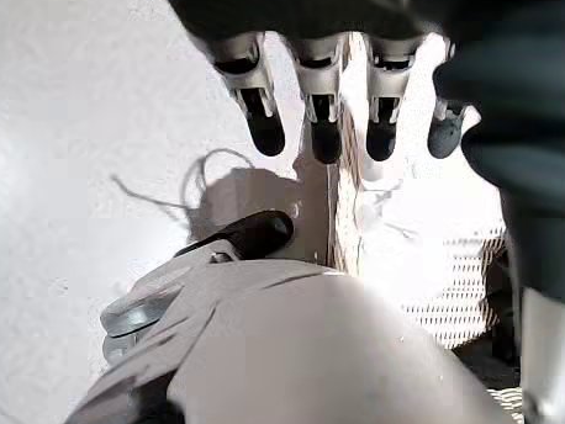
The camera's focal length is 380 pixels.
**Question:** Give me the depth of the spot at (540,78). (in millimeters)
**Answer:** About 52 mm

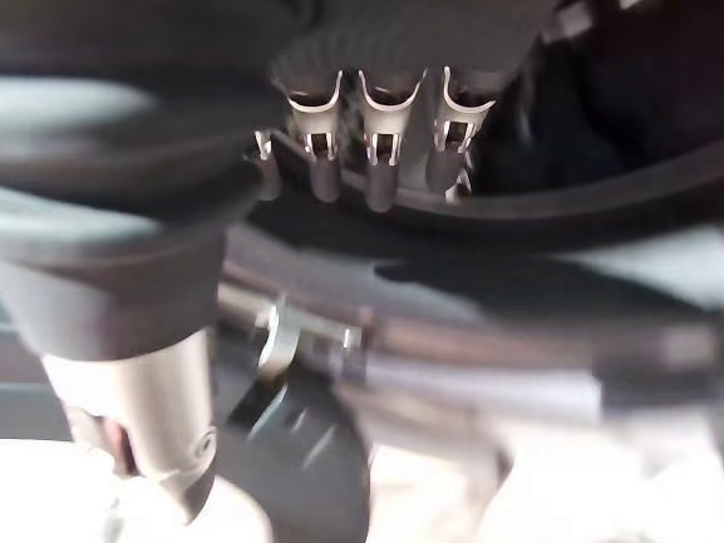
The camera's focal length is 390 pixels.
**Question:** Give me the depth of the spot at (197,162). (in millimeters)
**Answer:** About 54 mm

